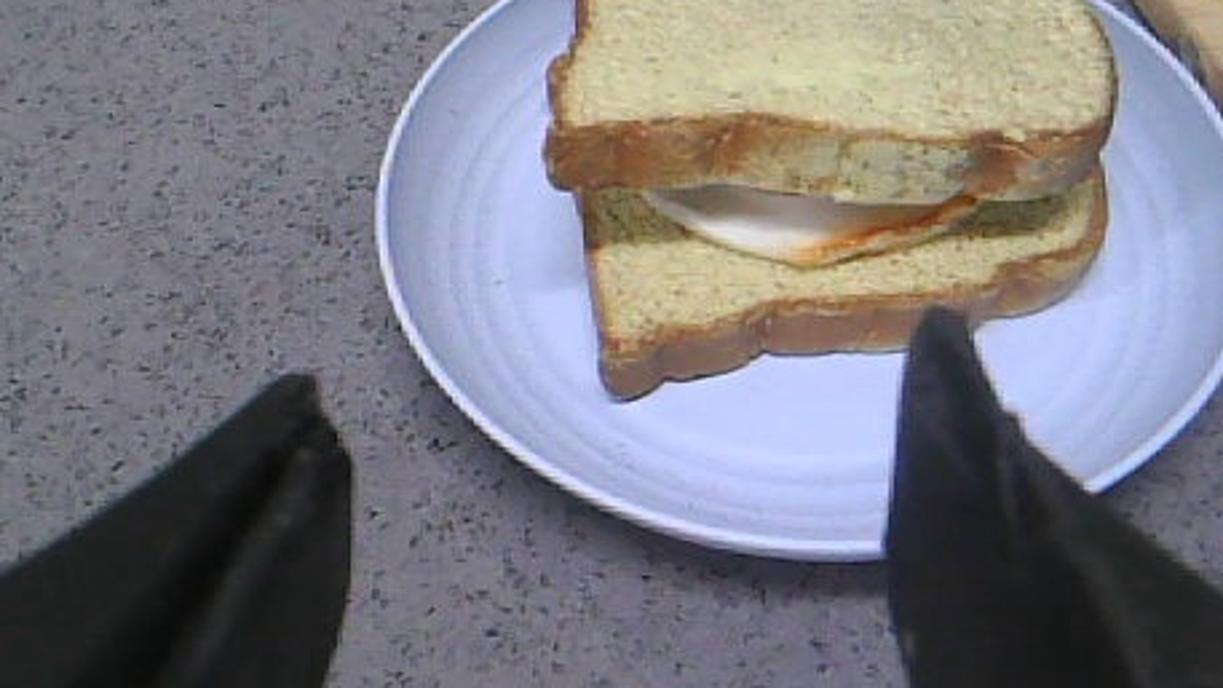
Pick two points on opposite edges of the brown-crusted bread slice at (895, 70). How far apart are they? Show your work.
Real size ≈ 13.8 cm
Endpoints: (561, 58), (1114, 79)
Size in the image = √((1114 − 561)² + (79 − 58)²) = 553 px
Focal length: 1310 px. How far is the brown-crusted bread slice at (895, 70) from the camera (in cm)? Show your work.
Distance from the camera = focal length × real size ÷ size in the image = 1310 × 13.8 ÷ 553 = 32.7 cm
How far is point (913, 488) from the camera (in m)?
0.113
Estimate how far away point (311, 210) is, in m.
0.387
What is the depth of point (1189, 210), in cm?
34.5
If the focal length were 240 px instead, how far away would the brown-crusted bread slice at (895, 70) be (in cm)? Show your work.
Distance from the camera = focal length × real size ÷ size in the image = 240 × 13.8 ÷ 553 = 6.0 cm
